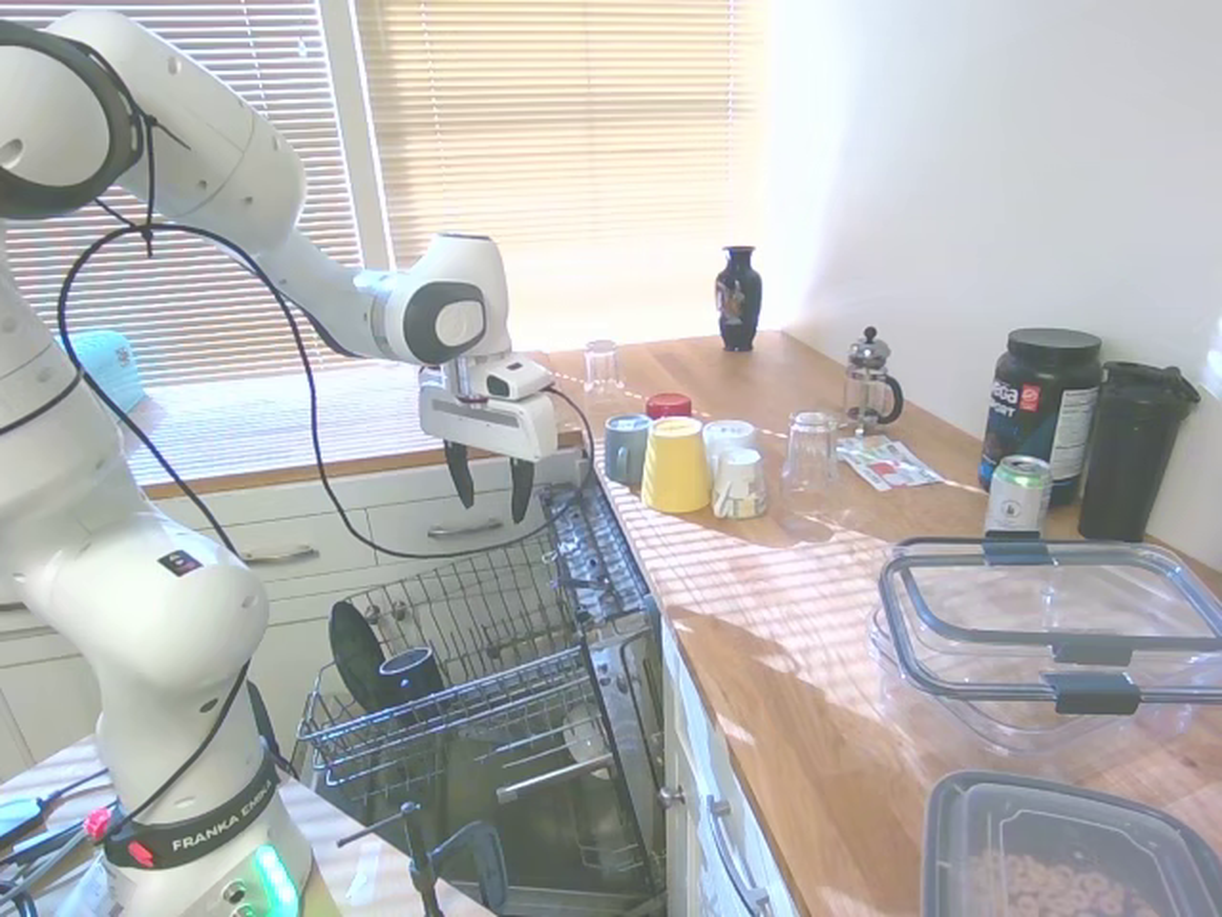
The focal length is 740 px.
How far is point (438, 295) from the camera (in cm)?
75.3
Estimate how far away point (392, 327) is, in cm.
75.3
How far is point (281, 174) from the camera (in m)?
0.576
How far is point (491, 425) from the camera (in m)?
0.892
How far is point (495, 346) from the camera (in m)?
0.855
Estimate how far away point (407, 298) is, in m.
0.745
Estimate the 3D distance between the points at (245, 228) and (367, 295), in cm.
19.3
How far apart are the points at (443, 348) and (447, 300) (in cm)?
4.9
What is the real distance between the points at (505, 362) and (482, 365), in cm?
3.0
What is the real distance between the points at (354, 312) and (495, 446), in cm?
22.5
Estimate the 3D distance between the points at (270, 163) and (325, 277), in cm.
21.7
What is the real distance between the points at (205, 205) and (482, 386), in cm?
35.2
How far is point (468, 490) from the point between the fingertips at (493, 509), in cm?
4.4
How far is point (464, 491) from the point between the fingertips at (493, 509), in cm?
4.5
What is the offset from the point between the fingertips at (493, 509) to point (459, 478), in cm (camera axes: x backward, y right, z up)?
-0.1, -4.5, 4.0
